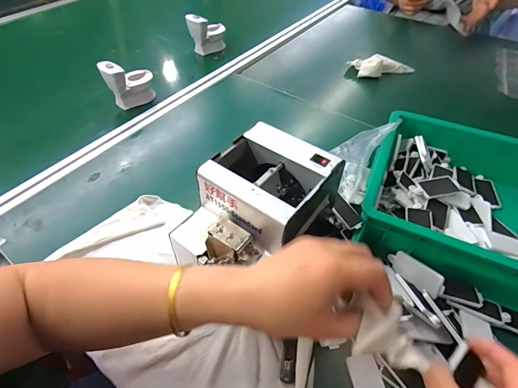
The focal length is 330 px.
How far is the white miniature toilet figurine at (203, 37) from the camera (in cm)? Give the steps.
Edge pixels: (203, 17), (203, 56)
Actual span ≈ 10.2 cm
Span in the image = 56 - 17 = 39 px
Distance from the camera = focal length * actual span / span in the image = 330 * 10.2 / 39 = 86.3 cm
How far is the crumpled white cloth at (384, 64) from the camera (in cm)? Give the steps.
Edge pixels: (357, 76), (414, 68)
Actual span ≈ 13.8 cm
Span in the image = sqrt((414 - 357)^2 + (76 - 68)^2) = 58 px
Distance from the camera = focal length * actual span / span in the image = 330 * 13.8 / 58 = 78.5 cm
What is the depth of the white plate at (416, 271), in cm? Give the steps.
Edge pixels: (387, 256), (443, 291)
Actual span ≈ 8.2 cm
Span in the image = sqrt((443 - 387)^2 + (291 - 256)^2) = 66 px
Distance from the camera = focal length * actual span / span in the image = 330 * 8.2 / 66 = 41.0 cm
